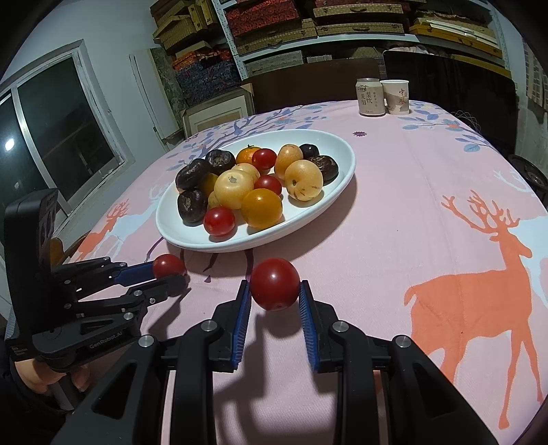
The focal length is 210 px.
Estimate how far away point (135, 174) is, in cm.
122.0
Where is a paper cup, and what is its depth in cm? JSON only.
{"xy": [396, 90], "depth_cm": 33.1}
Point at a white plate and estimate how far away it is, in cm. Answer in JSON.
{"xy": [276, 138], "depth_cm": 32.8}
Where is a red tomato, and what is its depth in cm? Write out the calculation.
Location: (274, 281)
Edges: (275, 258), (275, 310)
Apparent size = 310 - 258 = 52 px
Actual size ≈ 2.9 cm
Depth = focal length × actual size / apparent size = 210 × 2.9 / 52 = 11.7 cm
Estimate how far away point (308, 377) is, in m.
0.107
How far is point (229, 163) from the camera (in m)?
0.261
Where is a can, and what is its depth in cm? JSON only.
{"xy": [368, 88], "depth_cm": 35.0}
